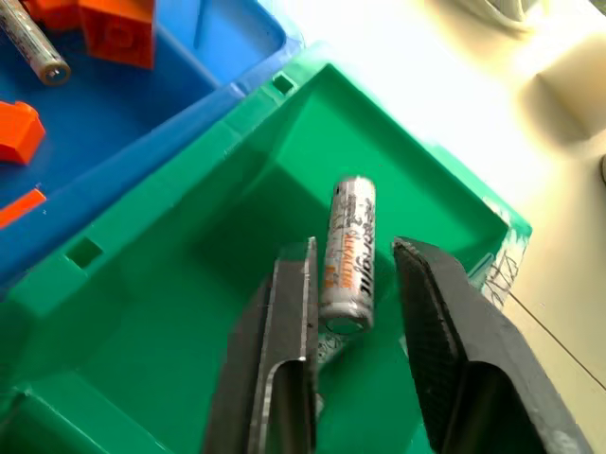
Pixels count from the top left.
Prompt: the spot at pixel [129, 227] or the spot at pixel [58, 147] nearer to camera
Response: the spot at pixel [129, 227]

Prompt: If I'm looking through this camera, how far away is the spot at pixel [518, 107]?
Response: approximately 36.1 cm

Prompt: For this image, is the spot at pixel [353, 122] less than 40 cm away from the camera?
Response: yes

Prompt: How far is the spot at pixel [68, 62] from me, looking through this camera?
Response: approximately 18.5 cm

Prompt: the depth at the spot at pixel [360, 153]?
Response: approximately 17.8 cm

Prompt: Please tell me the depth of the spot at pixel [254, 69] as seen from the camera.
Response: approximately 15.5 cm

